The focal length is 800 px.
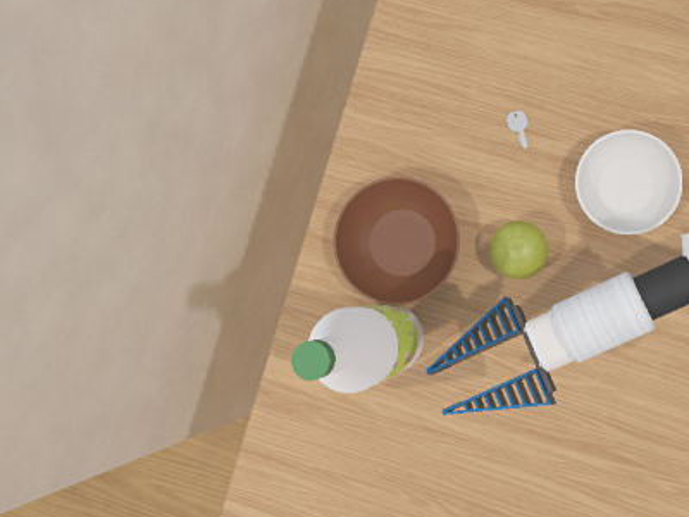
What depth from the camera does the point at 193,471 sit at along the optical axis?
1845 millimetres

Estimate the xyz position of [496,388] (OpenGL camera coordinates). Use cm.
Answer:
(14.0, -11.9, -72.2)

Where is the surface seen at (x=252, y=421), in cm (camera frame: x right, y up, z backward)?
(-10.1, -18.5, -94.6)

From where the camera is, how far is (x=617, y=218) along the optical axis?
0.84 metres

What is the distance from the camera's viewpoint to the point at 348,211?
89.2 cm

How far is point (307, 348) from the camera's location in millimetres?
620

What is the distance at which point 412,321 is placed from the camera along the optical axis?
86.5 centimetres

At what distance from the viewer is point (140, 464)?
1.88 m

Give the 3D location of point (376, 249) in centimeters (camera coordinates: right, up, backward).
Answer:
(3.8, 1.1, -91.4)

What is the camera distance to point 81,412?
952 mm

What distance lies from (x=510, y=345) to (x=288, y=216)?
603 mm

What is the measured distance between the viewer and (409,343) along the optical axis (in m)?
0.81

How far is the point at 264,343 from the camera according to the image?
57.60 inches
